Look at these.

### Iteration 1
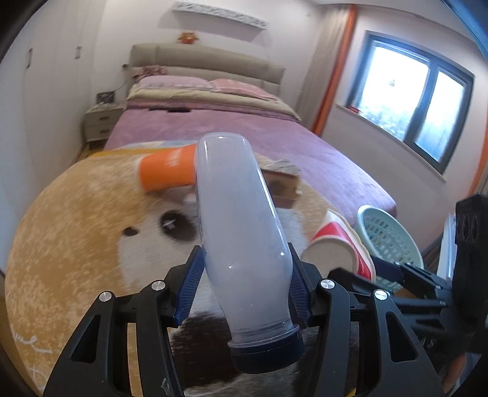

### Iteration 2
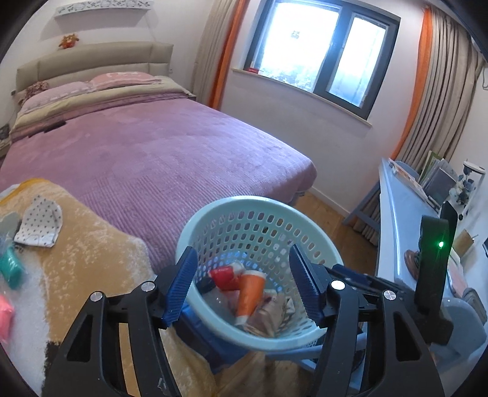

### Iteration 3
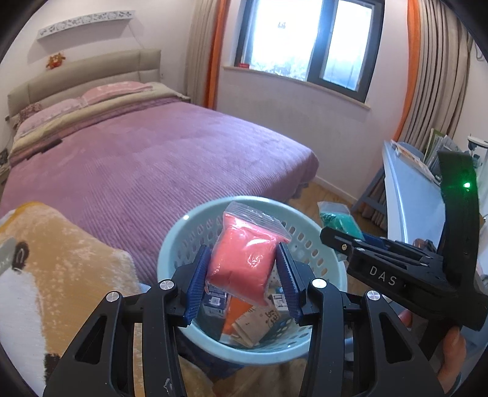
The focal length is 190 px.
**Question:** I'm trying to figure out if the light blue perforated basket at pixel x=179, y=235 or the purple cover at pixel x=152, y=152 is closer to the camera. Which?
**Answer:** the light blue perforated basket

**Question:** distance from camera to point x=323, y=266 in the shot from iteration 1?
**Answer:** 13.5 cm

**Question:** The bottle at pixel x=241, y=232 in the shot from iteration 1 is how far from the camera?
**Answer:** 8.8 cm

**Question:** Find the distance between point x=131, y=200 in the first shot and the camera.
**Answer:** 23.0 cm

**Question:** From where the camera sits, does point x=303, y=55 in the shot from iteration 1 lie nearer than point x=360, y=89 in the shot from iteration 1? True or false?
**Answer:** false

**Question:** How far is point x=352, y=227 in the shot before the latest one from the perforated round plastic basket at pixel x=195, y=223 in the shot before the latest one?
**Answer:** 182.3 cm

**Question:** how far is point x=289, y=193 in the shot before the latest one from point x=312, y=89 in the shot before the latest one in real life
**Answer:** 129.0 cm

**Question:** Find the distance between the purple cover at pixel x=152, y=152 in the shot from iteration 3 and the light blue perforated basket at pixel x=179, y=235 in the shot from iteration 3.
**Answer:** 64.9 cm

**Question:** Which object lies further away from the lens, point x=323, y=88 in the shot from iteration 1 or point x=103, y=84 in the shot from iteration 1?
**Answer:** point x=323, y=88 in the shot from iteration 1

